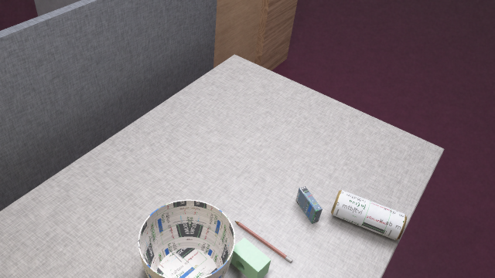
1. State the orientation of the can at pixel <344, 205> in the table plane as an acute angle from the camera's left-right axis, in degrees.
24 deg
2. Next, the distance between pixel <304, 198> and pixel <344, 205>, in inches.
3 inches
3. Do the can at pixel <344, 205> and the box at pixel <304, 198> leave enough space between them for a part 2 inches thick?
No
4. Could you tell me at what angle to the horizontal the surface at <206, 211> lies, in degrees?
87 deg
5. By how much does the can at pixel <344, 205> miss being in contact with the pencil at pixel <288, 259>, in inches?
5 inches
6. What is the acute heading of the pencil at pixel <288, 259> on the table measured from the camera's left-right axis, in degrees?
38 deg
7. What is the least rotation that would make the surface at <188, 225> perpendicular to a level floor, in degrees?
11 deg
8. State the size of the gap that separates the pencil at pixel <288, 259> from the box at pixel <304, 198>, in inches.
4 inches
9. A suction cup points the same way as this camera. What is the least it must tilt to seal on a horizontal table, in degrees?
48 deg
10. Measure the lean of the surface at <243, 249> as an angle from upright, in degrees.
90 deg
